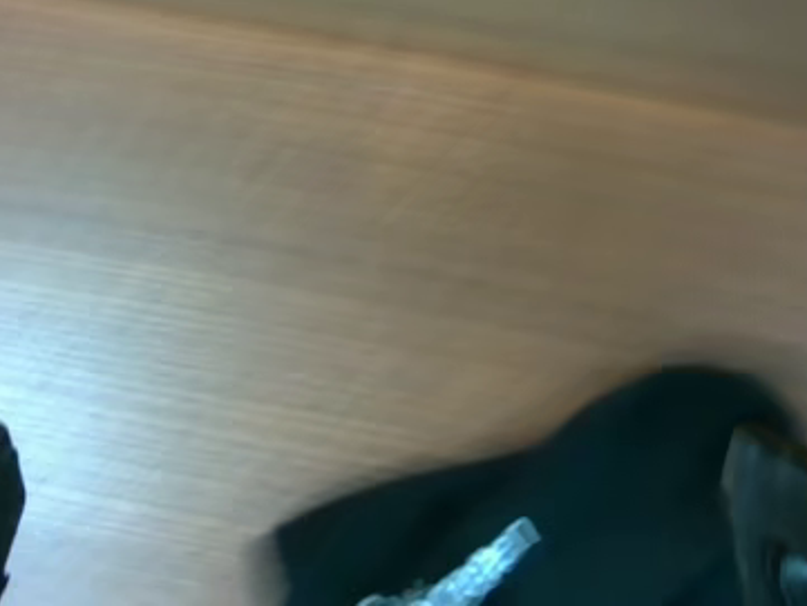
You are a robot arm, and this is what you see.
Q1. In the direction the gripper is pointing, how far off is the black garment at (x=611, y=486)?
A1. Approx. 7.9 cm

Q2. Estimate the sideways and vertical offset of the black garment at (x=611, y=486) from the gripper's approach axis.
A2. 6.8 cm right, 9.0 cm down

